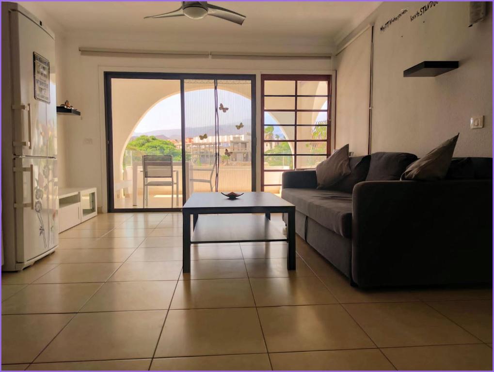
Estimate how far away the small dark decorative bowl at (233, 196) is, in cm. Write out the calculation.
Endpoints: (221, 194), (243, 193)
Actual size ≈ 18.8 cm
Size in pixels = √((243 − 221)² + (194 − 193)²) = 22 px
Focal length ≈ 340 px
Depth = focal length × actual size / size in pixels = 340 × 18.8 / 22 = 290.5 cm
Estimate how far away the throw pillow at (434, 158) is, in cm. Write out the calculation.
Endpoints: (400, 179), (457, 141)
Actual size ≈ 40.7 cm
Size in pixels = √((457 − 400)² + (179 − 141)²) = 69 px
Depth = focal length × actual size / size in pixels = 340 × 40.7 / 69 = 200.6 cm
